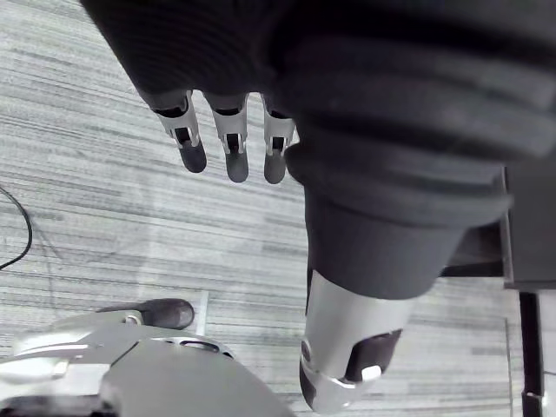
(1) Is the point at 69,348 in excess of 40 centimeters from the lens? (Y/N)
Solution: N
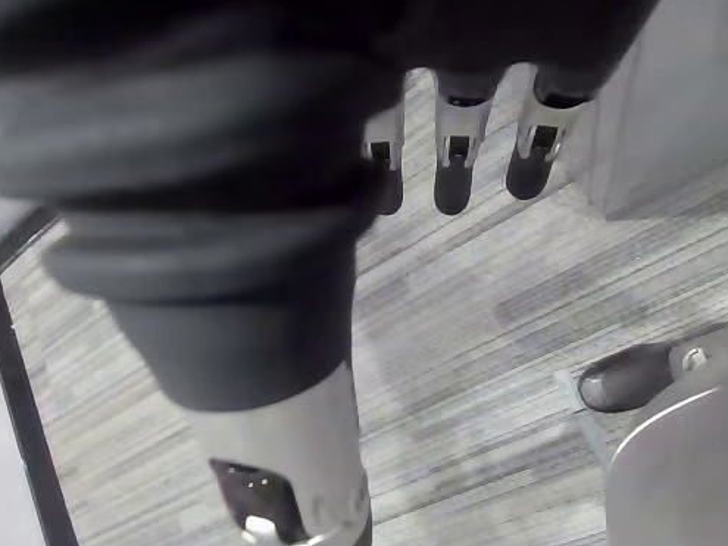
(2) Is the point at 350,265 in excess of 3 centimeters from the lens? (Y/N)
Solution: Y
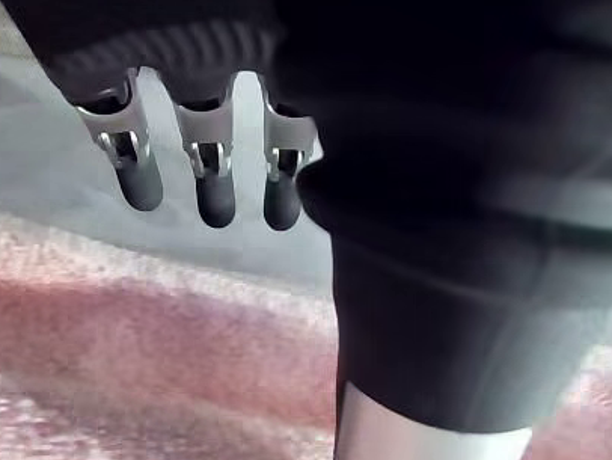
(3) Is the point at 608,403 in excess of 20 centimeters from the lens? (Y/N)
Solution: N
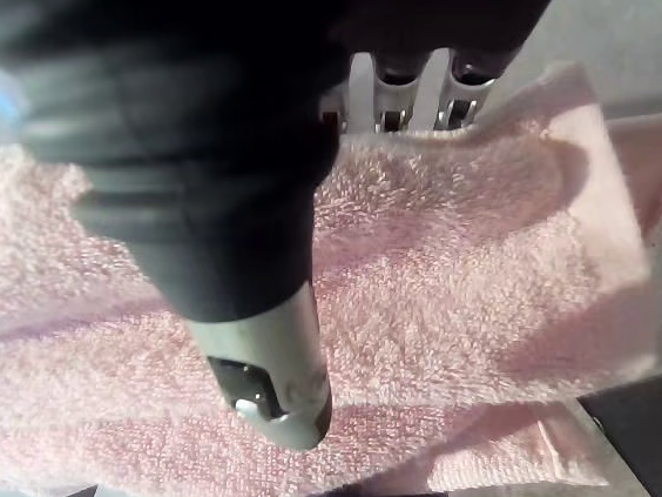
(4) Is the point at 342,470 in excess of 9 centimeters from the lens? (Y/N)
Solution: Y
